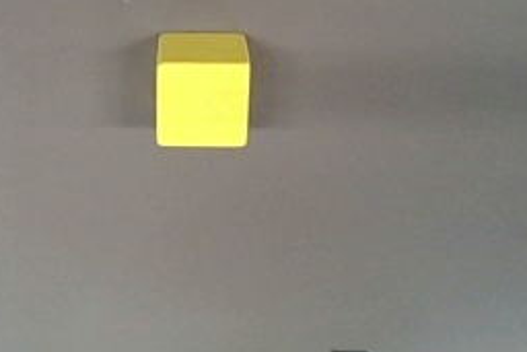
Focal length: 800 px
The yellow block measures 5 cm across.
